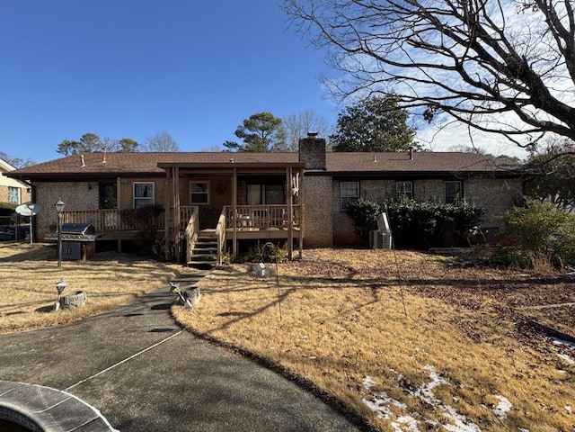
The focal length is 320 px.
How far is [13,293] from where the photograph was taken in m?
7.16

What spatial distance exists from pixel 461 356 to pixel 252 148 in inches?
1330

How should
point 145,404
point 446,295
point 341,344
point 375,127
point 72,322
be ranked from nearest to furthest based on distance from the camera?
point 145,404 < point 341,344 < point 72,322 < point 446,295 < point 375,127

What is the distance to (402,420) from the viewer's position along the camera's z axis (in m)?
2.94

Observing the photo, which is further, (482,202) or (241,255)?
(482,202)

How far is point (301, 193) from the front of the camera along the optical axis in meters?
11.7

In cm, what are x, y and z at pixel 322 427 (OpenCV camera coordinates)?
(31, 186, 285)

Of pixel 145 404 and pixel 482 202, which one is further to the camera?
pixel 482 202

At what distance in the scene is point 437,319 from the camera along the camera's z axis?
18.5ft

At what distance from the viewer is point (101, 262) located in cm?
1088

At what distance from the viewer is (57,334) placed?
514 centimetres

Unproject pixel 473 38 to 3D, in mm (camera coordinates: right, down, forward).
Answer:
(4413, -4200, 7660)

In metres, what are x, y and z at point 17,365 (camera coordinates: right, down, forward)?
(-3.42, 1.89, 4.09)

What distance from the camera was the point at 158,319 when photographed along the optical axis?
18.6 feet

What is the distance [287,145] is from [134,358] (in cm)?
3571

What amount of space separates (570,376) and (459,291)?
3.72 m

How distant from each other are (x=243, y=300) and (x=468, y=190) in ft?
43.5

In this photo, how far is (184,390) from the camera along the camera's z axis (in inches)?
136

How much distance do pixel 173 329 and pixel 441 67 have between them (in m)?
8.52

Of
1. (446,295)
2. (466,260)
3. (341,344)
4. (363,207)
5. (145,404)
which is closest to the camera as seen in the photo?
(145,404)

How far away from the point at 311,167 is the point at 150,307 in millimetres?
9983

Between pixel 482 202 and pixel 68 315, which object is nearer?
pixel 68 315

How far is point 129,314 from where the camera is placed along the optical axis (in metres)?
5.99
